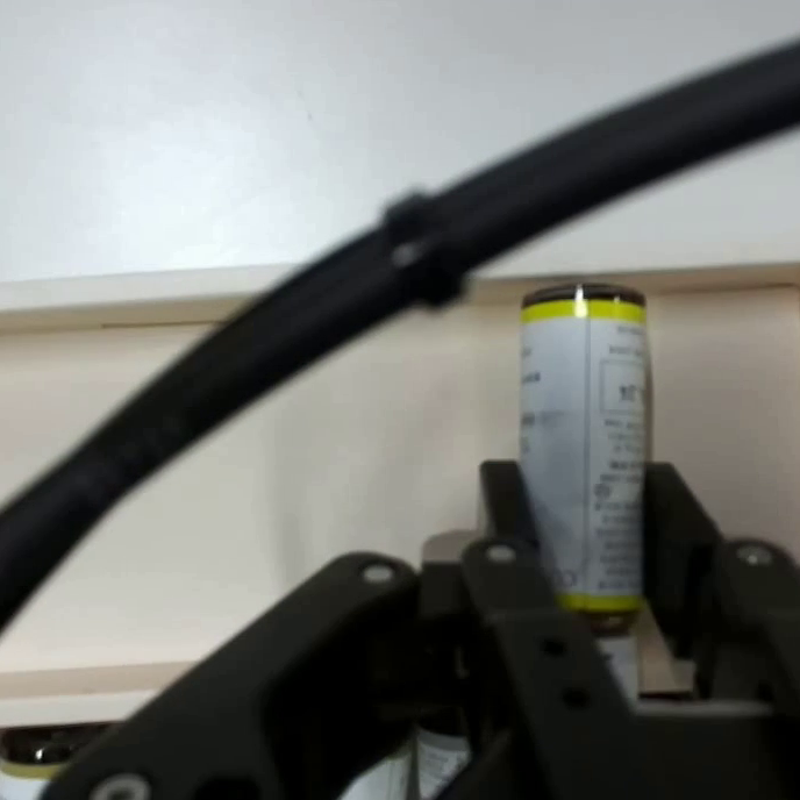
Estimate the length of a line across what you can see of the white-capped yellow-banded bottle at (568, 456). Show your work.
Real size ~ 2.3 cm
Edge pixels: (520, 456), (645, 457)
Size in the image = sqrt((645 - 520)**2 + (457 - 456)**2) = 125 px
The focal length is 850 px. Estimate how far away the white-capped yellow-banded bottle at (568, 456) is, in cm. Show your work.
Depth = focal length * real size / size in the image = 850 * 2.3 / 125 = 15.6 cm
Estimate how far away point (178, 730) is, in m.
0.089
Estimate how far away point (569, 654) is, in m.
0.096
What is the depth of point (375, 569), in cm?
12.0
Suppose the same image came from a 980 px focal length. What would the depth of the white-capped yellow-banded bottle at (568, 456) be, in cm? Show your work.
Depth = focal length * real size / size in the image = 980 * 2.3 / 125 = 18.0 cm
